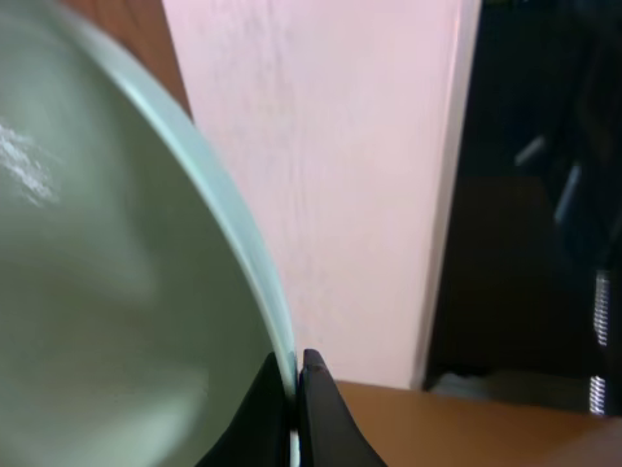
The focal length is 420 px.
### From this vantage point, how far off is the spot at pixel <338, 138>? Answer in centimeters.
57.2

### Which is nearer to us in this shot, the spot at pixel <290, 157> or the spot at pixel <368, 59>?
spot at pixel <368, 59>

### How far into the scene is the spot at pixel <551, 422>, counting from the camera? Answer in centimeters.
82.1

